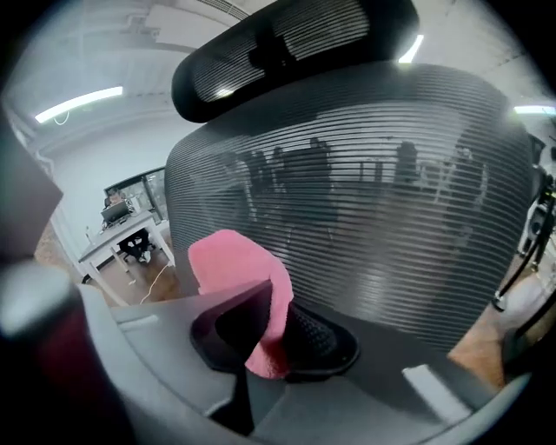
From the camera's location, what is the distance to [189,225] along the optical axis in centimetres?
18.8

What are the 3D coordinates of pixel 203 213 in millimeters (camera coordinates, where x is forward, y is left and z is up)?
(169, 105, 6)

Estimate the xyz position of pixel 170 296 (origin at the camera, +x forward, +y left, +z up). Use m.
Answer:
(0.949, 1.056, -0.774)

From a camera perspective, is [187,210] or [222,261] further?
[187,210]

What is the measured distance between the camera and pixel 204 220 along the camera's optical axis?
0.553 ft

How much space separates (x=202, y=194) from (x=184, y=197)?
5.9 centimetres

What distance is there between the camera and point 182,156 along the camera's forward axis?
7.83 inches

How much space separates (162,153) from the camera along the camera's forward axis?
222.7 cm

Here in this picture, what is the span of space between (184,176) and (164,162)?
11.373ft

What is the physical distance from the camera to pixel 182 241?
0.208 m

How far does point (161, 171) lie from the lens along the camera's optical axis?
2.360m

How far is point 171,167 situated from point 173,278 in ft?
5.118

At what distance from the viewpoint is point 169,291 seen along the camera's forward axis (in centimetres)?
100.4

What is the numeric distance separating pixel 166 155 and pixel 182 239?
139.03 inches

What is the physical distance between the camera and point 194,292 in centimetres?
20.5
